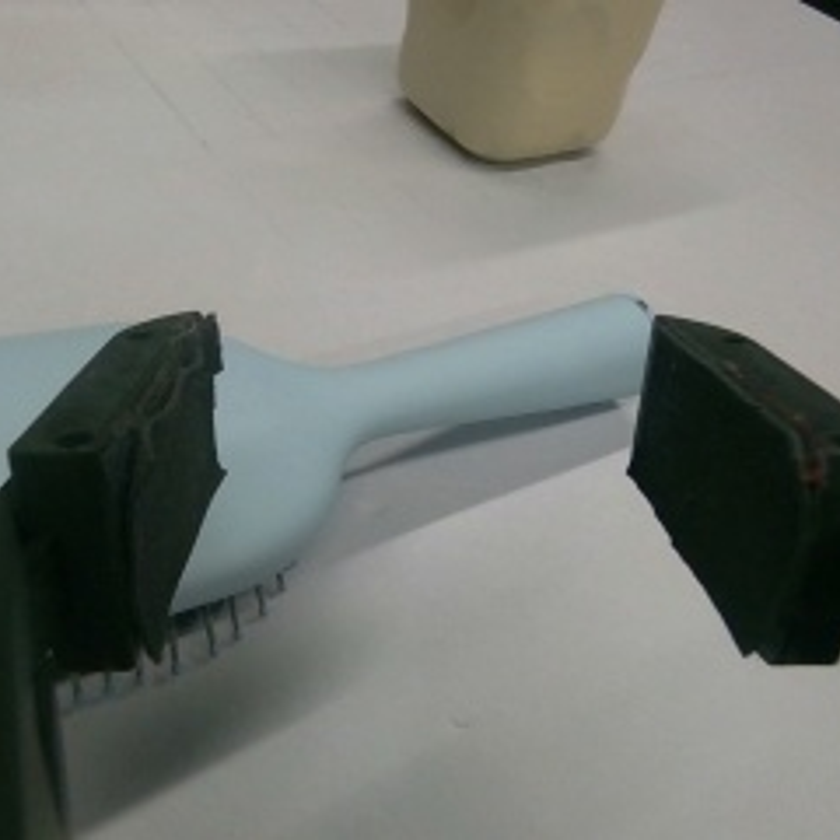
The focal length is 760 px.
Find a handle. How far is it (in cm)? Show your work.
Position in the image: (561, 358)
Opposite edges: (492, 330), (509, 413)
Apparent size = √((509 - 492)² + (413 - 330)²) = 85 px
True size ≈ 2.1 cm
Depth = focal length × true size / apparent size = 760 × 2.1 / 85 = 18.8 cm
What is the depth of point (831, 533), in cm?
7.7
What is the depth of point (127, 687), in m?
0.148
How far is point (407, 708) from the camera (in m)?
0.155
